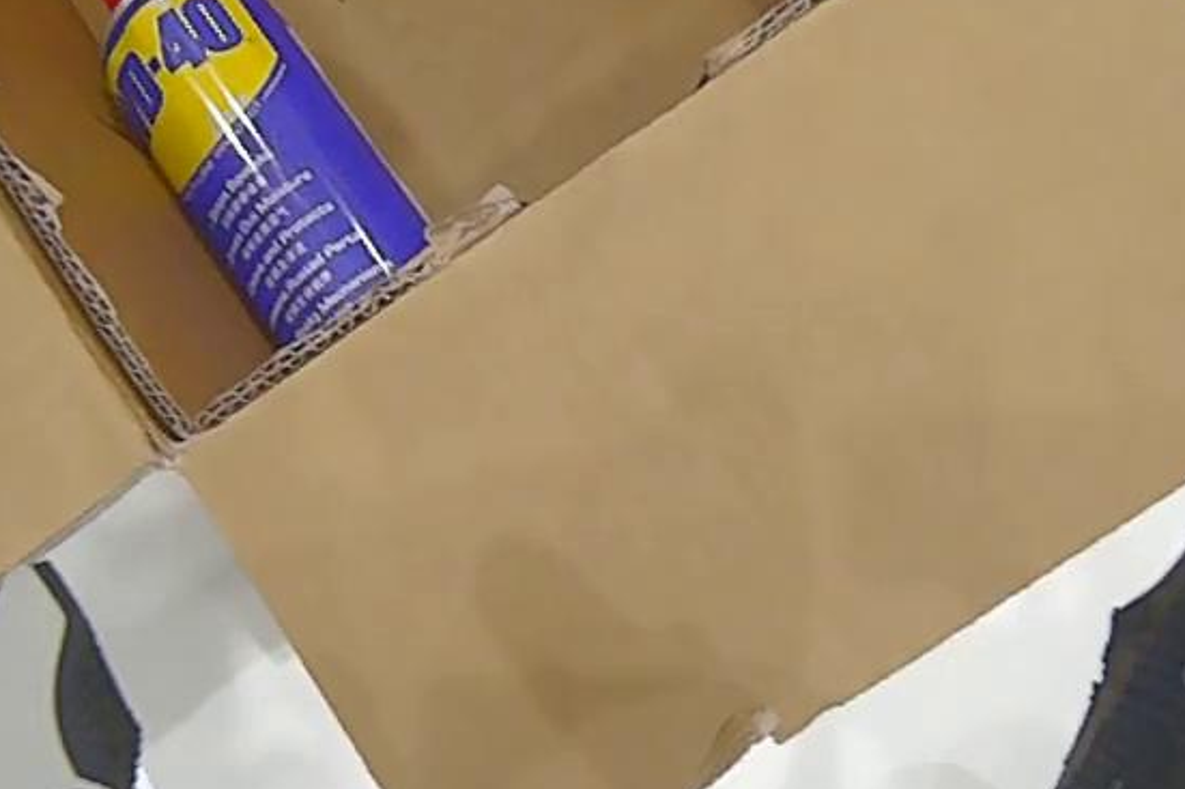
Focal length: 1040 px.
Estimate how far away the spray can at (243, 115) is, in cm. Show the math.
Physical span ≈ 6.1 cm
Opposite edges: (161, 173), (316, 65)
Span in pixels = sqrt((316 - 161)^2 + (173 - 65)^2) = 189 px
Distance from the camera = focal length * physical span / span in pixels = 1040 * 6.1 / 189 = 33.6 cm
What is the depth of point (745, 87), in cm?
20.7
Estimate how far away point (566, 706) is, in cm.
20.7
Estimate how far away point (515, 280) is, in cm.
21.1
